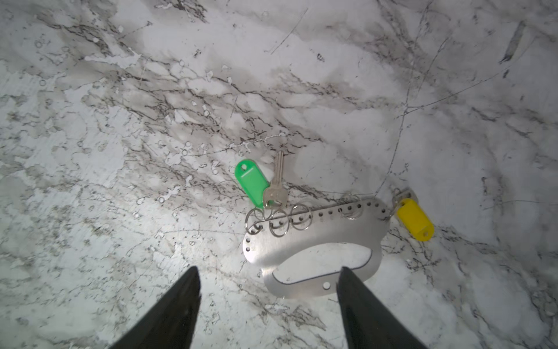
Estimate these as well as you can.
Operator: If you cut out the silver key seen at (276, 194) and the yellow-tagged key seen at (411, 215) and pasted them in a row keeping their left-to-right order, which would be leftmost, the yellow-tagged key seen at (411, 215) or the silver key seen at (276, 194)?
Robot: The silver key.
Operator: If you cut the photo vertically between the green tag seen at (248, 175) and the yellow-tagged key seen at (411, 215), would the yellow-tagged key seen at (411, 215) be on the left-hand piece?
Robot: No.
